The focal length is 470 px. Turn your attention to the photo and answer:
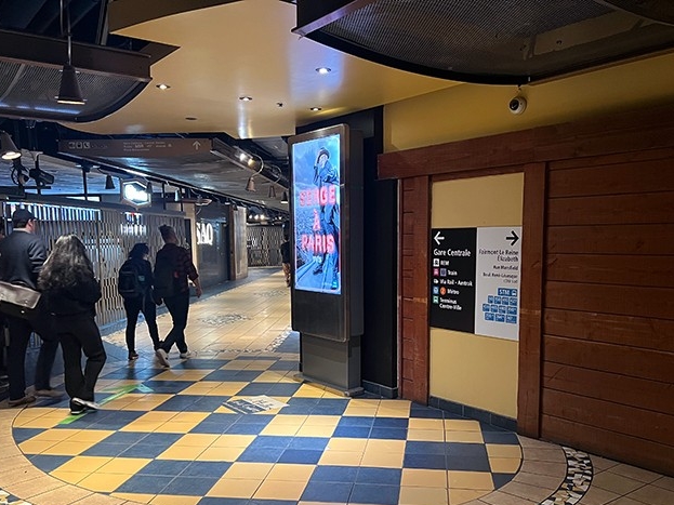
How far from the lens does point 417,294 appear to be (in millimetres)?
4479

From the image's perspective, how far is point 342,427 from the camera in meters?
3.96

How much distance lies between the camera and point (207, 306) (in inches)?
443

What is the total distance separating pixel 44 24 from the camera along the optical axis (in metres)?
4.33

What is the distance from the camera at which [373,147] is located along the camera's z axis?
4.73m

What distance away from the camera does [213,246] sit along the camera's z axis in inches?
619

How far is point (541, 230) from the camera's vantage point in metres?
3.53

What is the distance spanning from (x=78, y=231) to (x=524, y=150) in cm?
722

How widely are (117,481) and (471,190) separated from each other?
11.2 feet

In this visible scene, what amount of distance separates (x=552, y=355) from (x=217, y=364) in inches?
160

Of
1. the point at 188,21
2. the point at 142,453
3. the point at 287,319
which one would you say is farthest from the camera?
the point at 287,319

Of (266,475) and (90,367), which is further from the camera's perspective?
(90,367)

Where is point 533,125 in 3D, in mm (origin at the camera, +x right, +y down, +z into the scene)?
(1519, -976, 3622)

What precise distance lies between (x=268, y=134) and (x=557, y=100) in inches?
143

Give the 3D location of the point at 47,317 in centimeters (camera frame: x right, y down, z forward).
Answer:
(-285, 64, 475)

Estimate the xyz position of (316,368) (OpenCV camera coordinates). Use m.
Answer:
(-0.22, 1.25, 5.14)

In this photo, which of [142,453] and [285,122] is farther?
[285,122]

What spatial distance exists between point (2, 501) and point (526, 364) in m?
3.65

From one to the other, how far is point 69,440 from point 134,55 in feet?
9.75

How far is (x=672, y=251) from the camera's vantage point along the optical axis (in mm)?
2957

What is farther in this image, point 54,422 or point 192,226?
point 192,226

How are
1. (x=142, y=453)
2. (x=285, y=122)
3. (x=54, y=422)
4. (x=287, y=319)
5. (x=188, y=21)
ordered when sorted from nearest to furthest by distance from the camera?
(x=188, y=21) → (x=142, y=453) → (x=54, y=422) → (x=285, y=122) → (x=287, y=319)

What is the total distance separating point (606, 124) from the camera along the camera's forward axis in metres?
3.15
